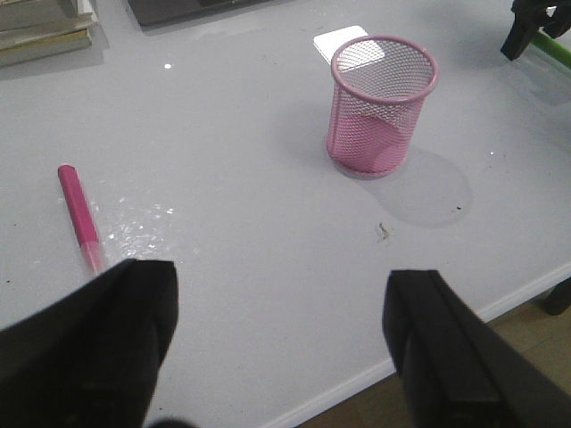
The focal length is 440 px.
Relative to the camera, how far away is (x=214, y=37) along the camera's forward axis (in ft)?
1.82

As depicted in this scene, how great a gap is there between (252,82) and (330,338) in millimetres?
304

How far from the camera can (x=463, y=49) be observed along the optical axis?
1.788 feet

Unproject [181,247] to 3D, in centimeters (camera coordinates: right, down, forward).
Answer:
(-9.0, 4.6, 37.6)

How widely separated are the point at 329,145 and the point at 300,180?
1.86 inches

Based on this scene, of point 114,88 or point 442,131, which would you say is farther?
point 114,88

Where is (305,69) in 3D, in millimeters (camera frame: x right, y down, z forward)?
(23, -148, 520)

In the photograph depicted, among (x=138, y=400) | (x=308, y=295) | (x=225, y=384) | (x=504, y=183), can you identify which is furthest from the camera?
(x=504, y=183)

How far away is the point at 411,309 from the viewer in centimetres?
9.3

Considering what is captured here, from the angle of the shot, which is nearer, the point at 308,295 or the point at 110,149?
the point at 308,295

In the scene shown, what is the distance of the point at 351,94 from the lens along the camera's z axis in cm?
34.8

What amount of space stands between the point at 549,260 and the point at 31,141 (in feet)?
1.63

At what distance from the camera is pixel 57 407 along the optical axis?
74 millimetres

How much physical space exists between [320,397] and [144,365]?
0.822 ft

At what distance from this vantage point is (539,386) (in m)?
0.07

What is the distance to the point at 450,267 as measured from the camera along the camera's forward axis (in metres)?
0.37

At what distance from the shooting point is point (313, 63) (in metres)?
0.53

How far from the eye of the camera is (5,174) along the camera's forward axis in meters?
0.42

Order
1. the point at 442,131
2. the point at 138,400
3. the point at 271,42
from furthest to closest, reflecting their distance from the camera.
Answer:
the point at 271,42 → the point at 442,131 → the point at 138,400

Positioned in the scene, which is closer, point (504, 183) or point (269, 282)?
point (269, 282)

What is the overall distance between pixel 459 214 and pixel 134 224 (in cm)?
29.2

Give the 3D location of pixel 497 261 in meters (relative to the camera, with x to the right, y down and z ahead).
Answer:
(0.177, 0.057, 0.371)

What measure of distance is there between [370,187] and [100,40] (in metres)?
0.39
